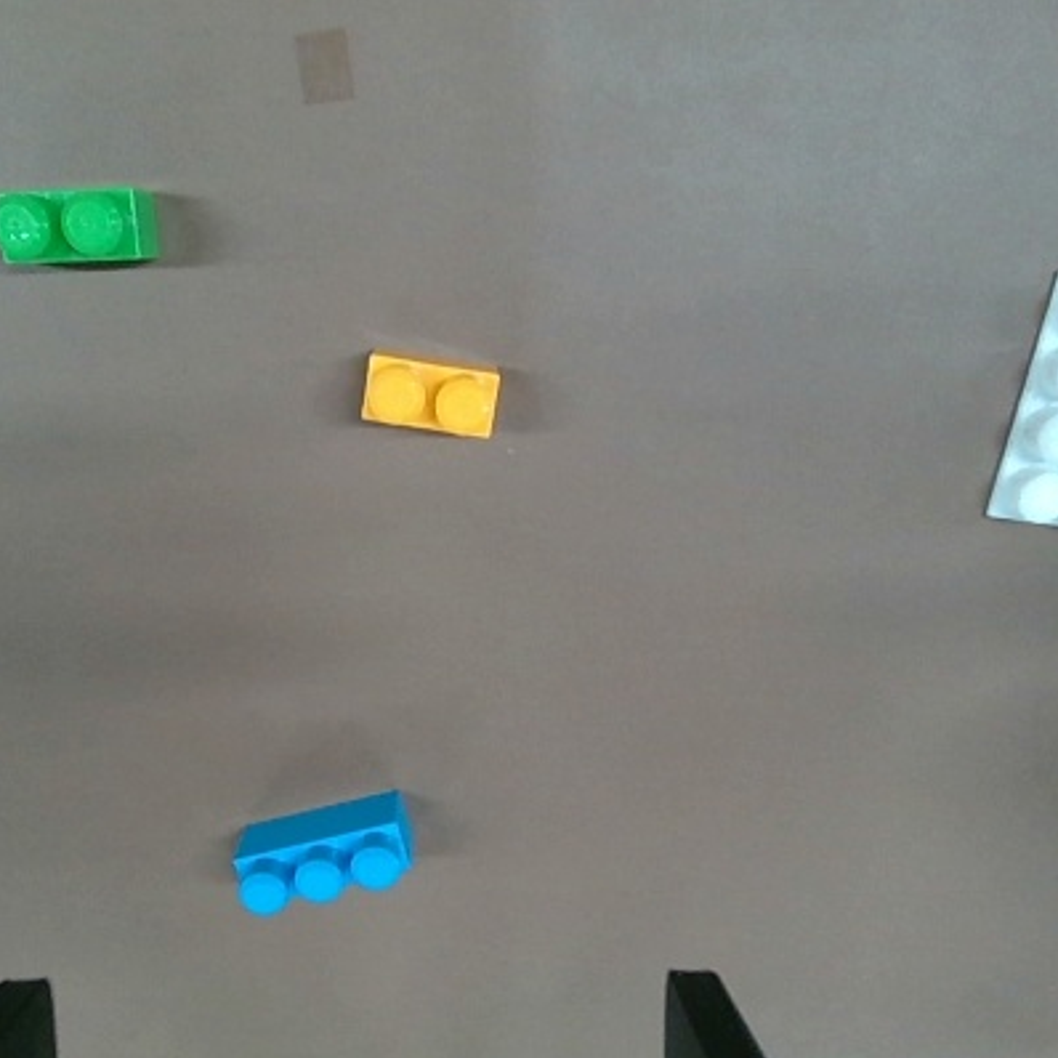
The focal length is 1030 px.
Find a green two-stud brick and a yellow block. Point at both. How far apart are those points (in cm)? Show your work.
Green two-stud brick: pixel (99, 221), depth ≈ 44.7 cm
Yellow block: pixel (408, 392), depth ≈ 47.9 cm
Difference across the image ≈ 15.0 cm
Depth difference = 47.9 − 44.7 = 3.2 cm
Straight-line distance = √(difference across the image² + depth difference²) = √(15.0² + 3.2²) = 15.3 cm
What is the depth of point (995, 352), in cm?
52.2
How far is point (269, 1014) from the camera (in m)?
0.65
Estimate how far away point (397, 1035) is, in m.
0.66
